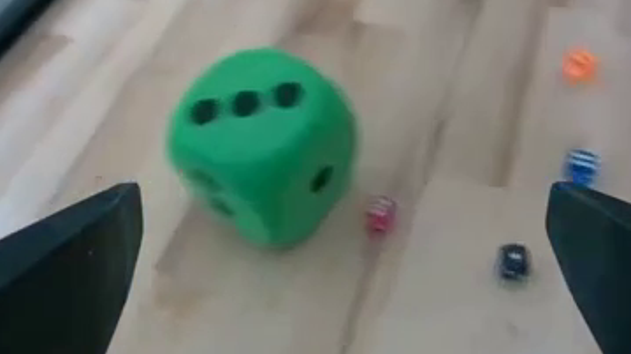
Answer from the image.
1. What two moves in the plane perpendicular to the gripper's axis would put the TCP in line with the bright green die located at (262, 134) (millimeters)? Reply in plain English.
The sideways and vertical offset from the gripper's axis to the bright green die located at (262, 134) is 27 millimeters left and 52 millimeters down.
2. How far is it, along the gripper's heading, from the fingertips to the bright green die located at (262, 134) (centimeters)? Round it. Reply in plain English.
Along the tool axis, the bright green die located at (262, 134) sits beyond the tool tip by 16 centimeters.
